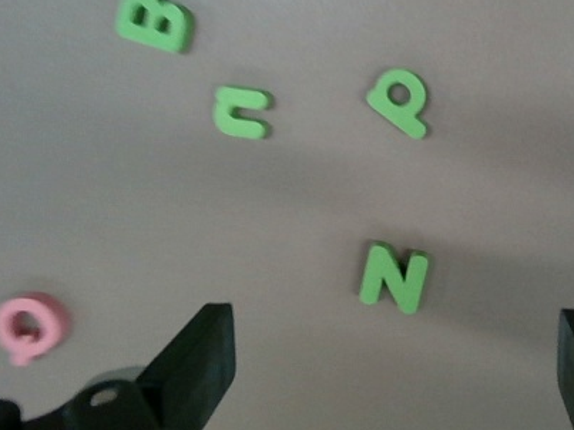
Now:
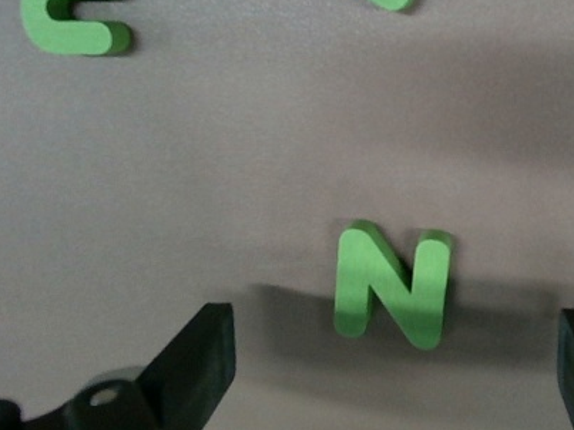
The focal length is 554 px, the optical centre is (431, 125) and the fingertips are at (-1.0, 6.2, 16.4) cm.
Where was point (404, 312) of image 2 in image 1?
[399, 293]
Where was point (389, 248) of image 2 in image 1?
[395, 257]
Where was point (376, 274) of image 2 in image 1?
[387, 271]
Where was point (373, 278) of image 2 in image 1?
[385, 273]
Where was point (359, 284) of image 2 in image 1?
[377, 276]
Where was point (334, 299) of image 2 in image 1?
[361, 282]
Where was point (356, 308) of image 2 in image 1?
[373, 288]
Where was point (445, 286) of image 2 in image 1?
[423, 281]
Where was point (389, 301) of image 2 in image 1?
[392, 286]
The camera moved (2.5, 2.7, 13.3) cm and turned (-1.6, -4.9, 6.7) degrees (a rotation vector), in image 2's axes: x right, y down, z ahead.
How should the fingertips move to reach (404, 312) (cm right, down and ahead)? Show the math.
Match in image 1: (399, 293)
Lens distortion: small
Without the rotation = (399, 293) rotated by (1.6, 4.9, -6.7) degrees = (465, 276)
Parallax in x = 465 - 404 = 61 px
Pixels from centre = 465 - 431 = 34 px
Depth = (focal length * move right - pixels from centre * move ahead) / parallax = (554 * 2.5 - 34 * 13.3) / 61 = (1385 - 452.2) / 61 = 932.8 / 61 = 15.3 cm
Right of the camera = (x - centre x) * depth / focal length = (404 - 431) * 15.3 / 554 = -0.7 cm
Down from the camera = (y - centre y) * depth / focal length = (312 - 125) * 15.3 / 554 = 5.2 cm
From the fingertips = (right, down, depth) - fingertips = (-0.7, 5.2, 15.3) - (-1.0, 6.2, 16.4) = (0.3, -1.0, -1.1) cm
If I closed now, would that point be between the fingertips? maybe
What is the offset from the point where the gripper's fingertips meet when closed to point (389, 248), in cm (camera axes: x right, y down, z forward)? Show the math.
Match in image 1: (395, 257)
Lens distortion: small
Without the rotation = (395, 257) rotated by (1.6, 4.9, -6.7) degrees = (457, 241)
Parallax in x = 457 - 389 = 68 px
Pixels from centre = 457 - 431 = 26 px
Depth = (focal length * move right - pixels from centre * move ahead) / parallax = (554 * 2.5 - 26 * 13.3) / 68 = (1385 - 345.8) / 68 = 1039.2 / 68 = 15.3 cm
Right of the camera = (x - centre x) * depth / focal length = (389 - 431) * 15.3 / 554 = -1.2 cm
Down from the camera = (y - centre y) * depth / focal length = (248 - 125) * 15.3 / 554 = 3.4 cm
From the fingertips = (right, down, depth) - fingertips = (-1.2, 3.4, 15.3) - (-1.0, 6.2, 16.4) = (-0.2, -2.8, -1.1) cm
If I closed now, would that point be between the fingertips? no
